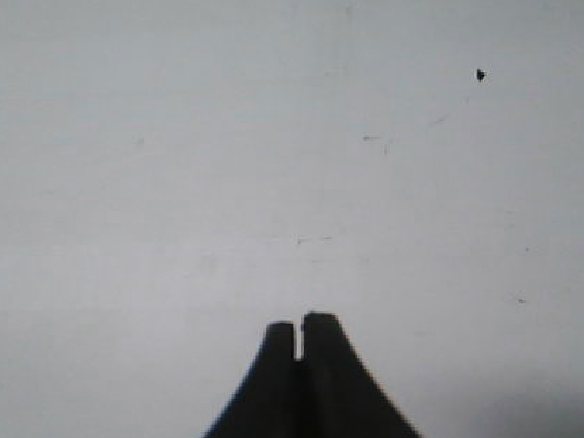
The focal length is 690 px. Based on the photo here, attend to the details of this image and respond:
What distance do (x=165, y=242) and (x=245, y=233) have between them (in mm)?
37

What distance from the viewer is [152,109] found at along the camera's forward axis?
1.079 feet

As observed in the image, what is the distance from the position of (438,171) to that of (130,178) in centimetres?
14.1

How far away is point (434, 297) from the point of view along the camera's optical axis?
29.5cm

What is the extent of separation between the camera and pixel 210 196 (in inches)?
12.48

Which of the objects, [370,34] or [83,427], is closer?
[83,427]

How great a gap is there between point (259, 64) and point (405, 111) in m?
0.073

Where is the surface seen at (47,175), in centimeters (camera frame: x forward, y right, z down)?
(32.8, -11.5, -2.1)

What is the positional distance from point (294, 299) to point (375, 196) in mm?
58

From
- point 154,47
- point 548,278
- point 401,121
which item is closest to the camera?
point 548,278

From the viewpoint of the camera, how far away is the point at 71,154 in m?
0.329

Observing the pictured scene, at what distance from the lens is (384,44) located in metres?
0.322

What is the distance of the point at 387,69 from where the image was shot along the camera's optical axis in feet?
1.048

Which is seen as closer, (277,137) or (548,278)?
(548,278)

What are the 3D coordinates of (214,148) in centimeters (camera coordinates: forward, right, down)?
(32.1, -3.6, -3.3)

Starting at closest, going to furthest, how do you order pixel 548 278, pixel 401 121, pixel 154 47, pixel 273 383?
1. pixel 273 383
2. pixel 548 278
3. pixel 401 121
4. pixel 154 47

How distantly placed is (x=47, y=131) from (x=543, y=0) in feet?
0.792

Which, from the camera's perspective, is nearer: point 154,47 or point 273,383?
point 273,383

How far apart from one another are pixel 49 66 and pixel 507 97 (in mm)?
219

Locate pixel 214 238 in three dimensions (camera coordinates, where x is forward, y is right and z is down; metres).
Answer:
(0.313, -0.035, 0.009)

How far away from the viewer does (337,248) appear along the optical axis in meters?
0.305

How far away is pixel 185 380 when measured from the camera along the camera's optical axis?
30.2cm

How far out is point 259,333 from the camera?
11.89 inches
